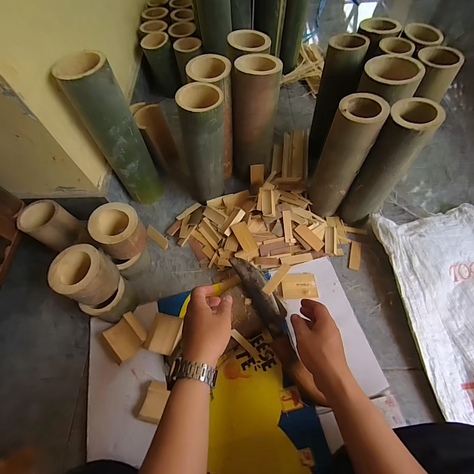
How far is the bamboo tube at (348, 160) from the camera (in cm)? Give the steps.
Edge pixels: (373, 94), (312, 211)
Physical span ~ 27.6 cm
Span in the image = sqrt((373 - 312)**2 + (211 - 94)**2) = 132 px
Focal length ~ 250 px
Distance from the camera = focal length * physical span / span in the image = 250 * 27.6 / 132 = 52.3 cm
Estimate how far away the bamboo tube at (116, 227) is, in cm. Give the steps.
Edge pixels: (87, 231), (145, 231)
Physical span ~ 11.8 cm
Span in the image = 145 - 87 = 58 px
Distance from the camera = focal length * physical span / span in the image = 250 * 11.8 / 58 = 50.9 cm
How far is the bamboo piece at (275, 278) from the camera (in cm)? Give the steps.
Edge pixels: (288, 264), (265, 293)
Physical span ~ 7.3 cm
Span in the image = sqrt((288 - 265)**2 + (293 - 264)**2) = 37 px
Distance from the camera = focal length * physical span / span in the image = 250 * 7.3 / 37 = 49.3 cm
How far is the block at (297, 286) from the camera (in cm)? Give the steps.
Edge pixels: (280, 285), (316, 285)
Physical span ~ 7.7 cm
Span in the image = 316 - 280 = 36 px
Distance from the camera = focal length * physical span / span in the image = 250 * 7.7 / 36 = 53.5 cm
